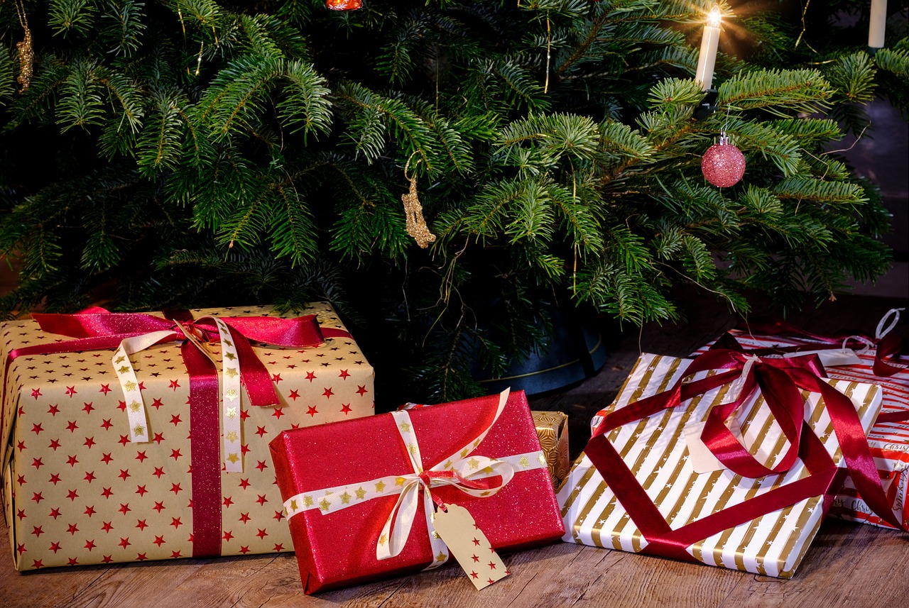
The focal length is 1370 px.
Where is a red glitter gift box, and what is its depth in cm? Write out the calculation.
Position in the image: (405, 487)
Opposite edges: (287, 511), (544, 462)
Size in the image = √((544 − 287)² + (511 − 462)²) = 262 px
Actual size ≈ 20.0 cm
Depth = focal length × actual size ÷ size in the image = 1370 × 20.0 ÷ 262 = 104.6 cm
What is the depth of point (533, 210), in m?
1.04
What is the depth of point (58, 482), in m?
1.04
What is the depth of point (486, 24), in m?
1.19
